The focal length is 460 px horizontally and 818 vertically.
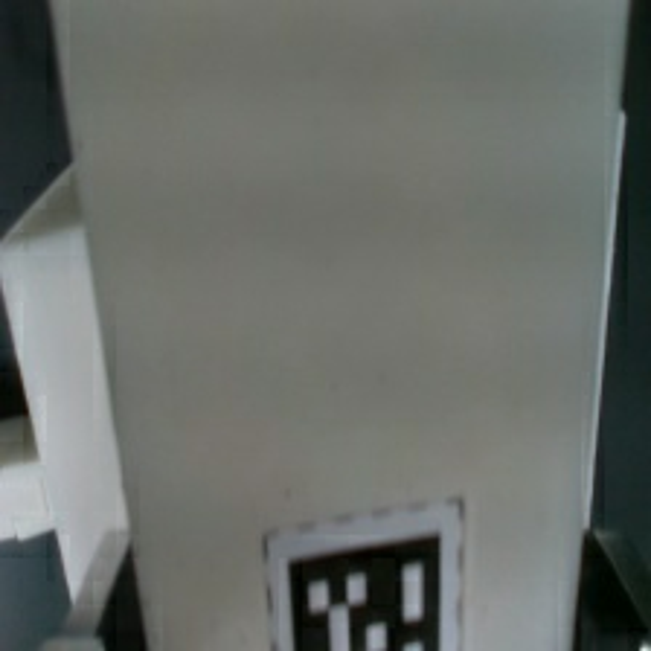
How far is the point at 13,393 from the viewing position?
230 mm

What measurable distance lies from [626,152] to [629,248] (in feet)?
0.101

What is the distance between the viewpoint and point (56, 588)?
25.3 centimetres

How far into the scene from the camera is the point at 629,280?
0.842ft

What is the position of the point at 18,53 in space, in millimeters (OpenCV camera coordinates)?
(-136, -65, 200)

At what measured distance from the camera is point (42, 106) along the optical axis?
0.205 meters

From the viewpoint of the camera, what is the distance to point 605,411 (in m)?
0.272

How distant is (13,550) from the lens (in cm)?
24.3

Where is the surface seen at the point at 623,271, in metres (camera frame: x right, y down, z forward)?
(0.162, -0.015, 0.255)

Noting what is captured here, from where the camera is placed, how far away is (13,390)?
229 mm

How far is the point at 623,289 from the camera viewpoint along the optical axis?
0.257m

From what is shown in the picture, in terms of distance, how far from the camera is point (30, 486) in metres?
0.207

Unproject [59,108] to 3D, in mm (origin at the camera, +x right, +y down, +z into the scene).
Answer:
(-121, -53, 206)

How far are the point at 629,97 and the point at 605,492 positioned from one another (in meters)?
0.134

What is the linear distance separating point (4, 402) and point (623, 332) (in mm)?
332
